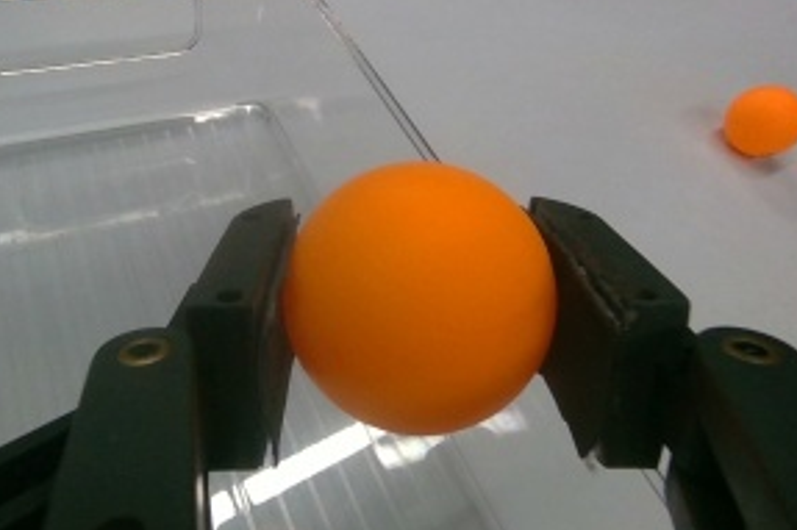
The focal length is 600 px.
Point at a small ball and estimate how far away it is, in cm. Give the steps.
Location: (765, 120)
Edges: (766, 90), (766, 156)
Apparent span = 156 − 90 = 66 px
Physical span ≈ 3.7 cm
Depth = focal length × physical span / apparent span = 600 × 3.7 / 66 = 33.6 cm
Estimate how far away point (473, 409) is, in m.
0.079
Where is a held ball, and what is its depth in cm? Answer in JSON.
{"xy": [417, 295], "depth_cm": 6.9}
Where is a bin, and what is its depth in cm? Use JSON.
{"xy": [43, 212], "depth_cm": 23.7}
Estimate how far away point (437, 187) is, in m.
0.076
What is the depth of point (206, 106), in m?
0.288
